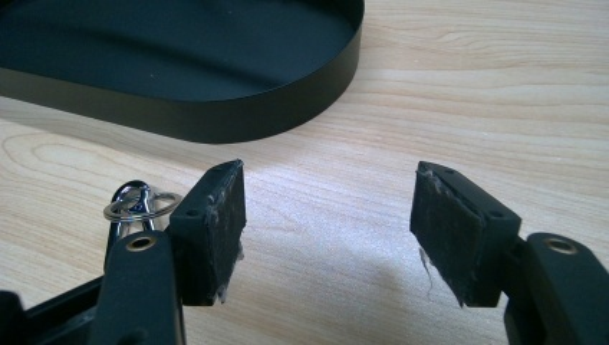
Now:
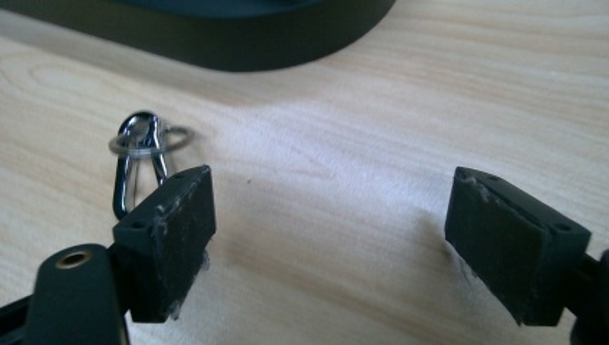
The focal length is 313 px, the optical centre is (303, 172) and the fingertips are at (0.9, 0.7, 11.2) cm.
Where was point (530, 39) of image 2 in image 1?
[463, 106]
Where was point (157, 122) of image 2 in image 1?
[147, 190]
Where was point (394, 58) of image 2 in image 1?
[353, 126]
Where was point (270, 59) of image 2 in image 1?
[248, 132]
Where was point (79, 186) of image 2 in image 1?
[72, 252]
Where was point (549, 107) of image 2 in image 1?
[483, 161]
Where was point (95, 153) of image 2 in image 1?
[89, 220]
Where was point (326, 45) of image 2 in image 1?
[295, 118]
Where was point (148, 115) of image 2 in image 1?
[140, 184]
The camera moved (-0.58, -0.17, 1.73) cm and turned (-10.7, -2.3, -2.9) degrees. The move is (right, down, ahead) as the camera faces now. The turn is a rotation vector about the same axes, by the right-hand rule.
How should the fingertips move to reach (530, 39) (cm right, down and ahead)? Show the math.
Same point in image 1: (463, 106)
Lens distortion: small
Corrected for the turn = (463, 106) rotated by (10.7, 2.3, 2.9) degrees = (494, 49)
Shift in x = 494 - 530 = -36 px
Pixels from centre = 494 - 303 = 191 px
Depth = (focal length * move right - pixels from centre * move ahead) / shift = (313 * (-0.58) - 191 * 1.73) / (-36) = (-181.54 - 330.43) / (-36) = -511.97 / (-36) = 14.2 cm
Right of the camera = (x - centre x) * depth / focal length = (530 - 303) * 14.2 / 313 = 10.3 cm
Down from the camera = (y - centre y) * depth / focal length = (39 - 172) * 14.2 / 313 = -6.0 cm
Offset = (right, down, depth) - fingertips = (10.3, -6.0, 14.2) - (0.9, 0.7, 11.2) = (9.4, -6.7, 3.0) cm
Between the fingers? no
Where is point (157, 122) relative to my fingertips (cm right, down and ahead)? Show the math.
Same point in image 1: (147, 190)
Lens distortion: small
Corrected for the turn = (147, 190) rotated by (10.7, 2.3, 2.9) degrees = (162, 124)
Shift in x = 162 - 157 = 5 px, too small to triangulate
Estimated depth ≈ 12.4 cm
Right of the camera = (x - centre x) * depth / focal length = (157 - 303) * 12.4 / 313 = -5.8 cm
Down from the camera = (y - centre y) * depth / focal length = (122 - 172) * 12.4 / 313 = -2.0 cm
Offset = (right, down, depth) - fingertips = (-5.8, -2.0, 12.4) - (0.9, 0.7, 11.2) = (-6.7, -2.7, 1.2) cm
Between the fingers? no
